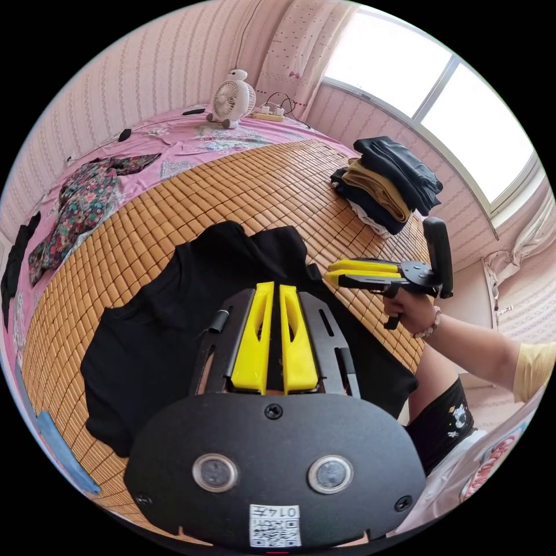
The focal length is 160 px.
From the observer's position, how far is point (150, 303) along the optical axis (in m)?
0.221

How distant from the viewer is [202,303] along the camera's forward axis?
0.254 meters

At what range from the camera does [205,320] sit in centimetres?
24.4

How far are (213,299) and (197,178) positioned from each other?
0.360m

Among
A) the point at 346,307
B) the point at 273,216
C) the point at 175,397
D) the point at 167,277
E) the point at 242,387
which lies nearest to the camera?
the point at 242,387

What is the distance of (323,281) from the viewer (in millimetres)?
322

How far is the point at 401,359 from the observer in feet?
0.978

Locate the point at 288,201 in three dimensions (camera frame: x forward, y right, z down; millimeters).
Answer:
(401, 20, -215)

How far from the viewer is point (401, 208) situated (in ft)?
1.115

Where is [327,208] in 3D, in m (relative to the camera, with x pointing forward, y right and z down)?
(0.428, 0.133, -0.212)

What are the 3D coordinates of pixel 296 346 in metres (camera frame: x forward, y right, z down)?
(0.076, 0.008, 0.031)

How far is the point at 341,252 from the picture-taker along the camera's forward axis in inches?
14.70

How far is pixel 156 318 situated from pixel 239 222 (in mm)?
254

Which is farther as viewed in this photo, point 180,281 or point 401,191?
point 401,191

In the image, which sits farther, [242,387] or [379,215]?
[379,215]

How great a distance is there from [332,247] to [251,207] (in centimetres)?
21.7

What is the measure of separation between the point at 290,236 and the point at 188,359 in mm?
289

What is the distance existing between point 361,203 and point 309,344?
0.491 metres

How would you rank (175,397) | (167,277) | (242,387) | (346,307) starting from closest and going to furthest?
(242,387)
(175,397)
(167,277)
(346,307)

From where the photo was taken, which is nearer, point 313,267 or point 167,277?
point 167,277

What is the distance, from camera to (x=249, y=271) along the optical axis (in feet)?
0.924

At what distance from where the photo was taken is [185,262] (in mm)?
266

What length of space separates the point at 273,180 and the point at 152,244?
36.4 centimetres
